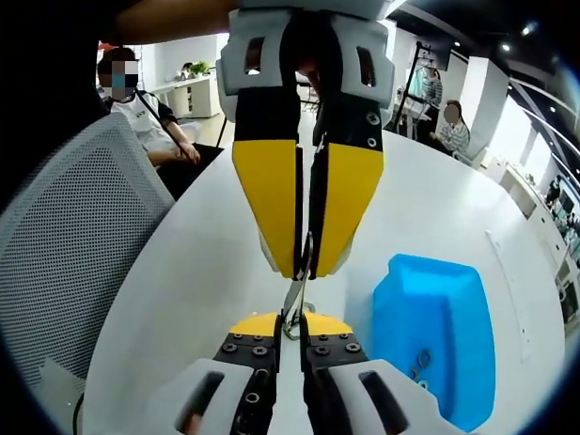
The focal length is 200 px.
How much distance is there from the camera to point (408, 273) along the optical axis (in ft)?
0.49

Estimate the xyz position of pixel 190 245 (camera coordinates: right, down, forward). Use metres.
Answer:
(-0.108, 0.030, 0.195)

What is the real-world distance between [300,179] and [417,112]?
2168 mm

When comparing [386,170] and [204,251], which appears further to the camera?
[386,170]

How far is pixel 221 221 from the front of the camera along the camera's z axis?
225mm

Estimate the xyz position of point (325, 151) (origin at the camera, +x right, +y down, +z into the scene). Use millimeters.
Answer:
(12, -22, 63)

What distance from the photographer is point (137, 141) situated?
0.607 ft

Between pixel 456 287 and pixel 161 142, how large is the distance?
95.3cm

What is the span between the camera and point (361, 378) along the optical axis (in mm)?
48

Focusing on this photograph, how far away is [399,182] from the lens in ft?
1.11

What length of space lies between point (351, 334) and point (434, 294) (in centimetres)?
16.0

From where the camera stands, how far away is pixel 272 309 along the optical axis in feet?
0.51

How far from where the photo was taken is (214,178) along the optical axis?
288 millimetres

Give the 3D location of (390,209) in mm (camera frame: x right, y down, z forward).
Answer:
(152, -14, 274)

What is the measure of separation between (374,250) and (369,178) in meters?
0.17

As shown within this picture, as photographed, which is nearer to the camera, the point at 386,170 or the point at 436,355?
the point at 436,355

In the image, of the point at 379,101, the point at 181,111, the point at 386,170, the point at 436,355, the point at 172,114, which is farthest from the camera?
the point at 181,111

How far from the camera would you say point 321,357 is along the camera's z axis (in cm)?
6.3

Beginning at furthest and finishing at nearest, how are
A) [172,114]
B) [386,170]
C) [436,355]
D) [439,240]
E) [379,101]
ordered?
[172,114], [386,170], [439,240], [436,355], [379,101]

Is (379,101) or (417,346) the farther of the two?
(417,346)

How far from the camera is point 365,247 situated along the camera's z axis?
0.22 metres

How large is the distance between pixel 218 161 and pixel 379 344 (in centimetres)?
34.8

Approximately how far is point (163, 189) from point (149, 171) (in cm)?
3.3
